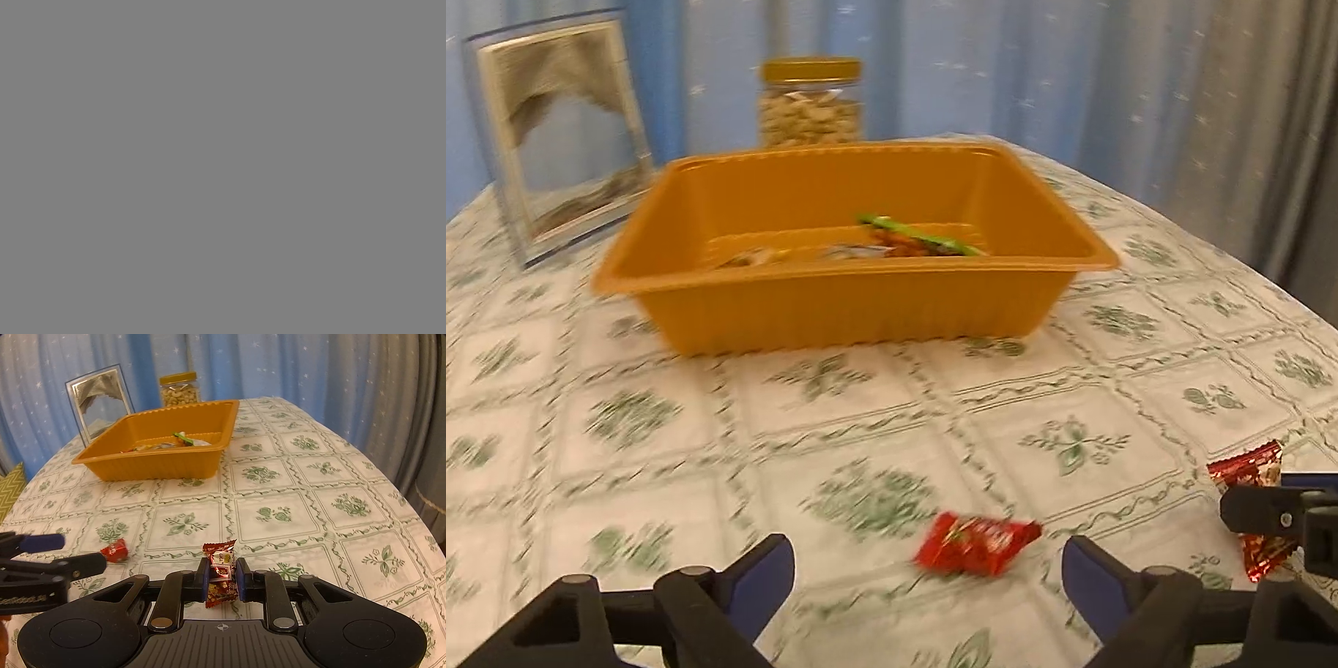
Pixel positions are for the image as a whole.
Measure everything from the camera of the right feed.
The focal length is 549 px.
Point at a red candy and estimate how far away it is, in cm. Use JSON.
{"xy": [976, 543], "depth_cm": 19.3}
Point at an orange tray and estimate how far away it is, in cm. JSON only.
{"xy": [842, 305], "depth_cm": 27.0}
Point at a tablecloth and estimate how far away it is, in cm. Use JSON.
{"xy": [1062, 401], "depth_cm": 27.5}
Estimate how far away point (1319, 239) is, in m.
1.029
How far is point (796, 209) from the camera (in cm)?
40.1
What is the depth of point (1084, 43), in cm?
79.3
